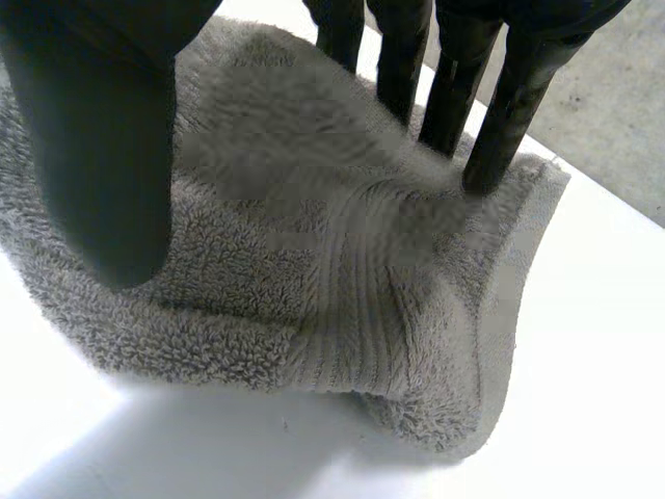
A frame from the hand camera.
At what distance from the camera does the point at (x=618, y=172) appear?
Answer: 23.8 inches.
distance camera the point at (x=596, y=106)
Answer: 23.3 inches.
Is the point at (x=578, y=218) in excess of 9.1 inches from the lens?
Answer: Yep.
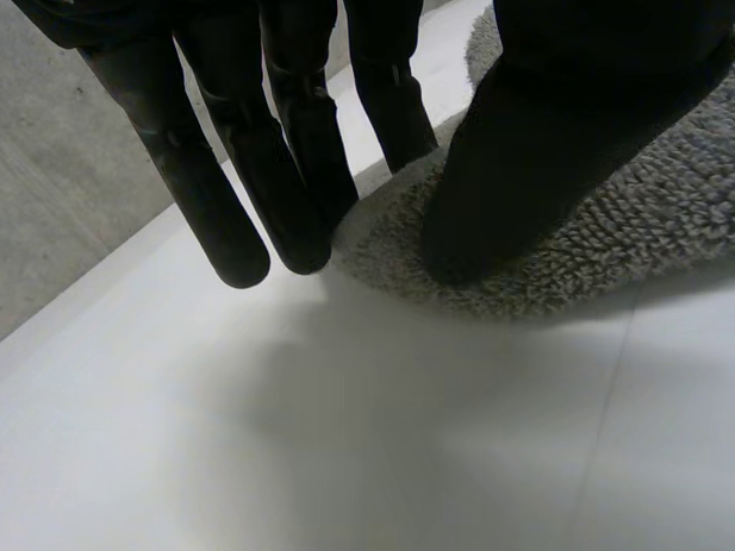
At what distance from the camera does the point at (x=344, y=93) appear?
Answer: 25.9 inches.
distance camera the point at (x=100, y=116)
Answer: 20.7 inches.
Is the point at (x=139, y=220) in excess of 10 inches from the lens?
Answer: Yep.
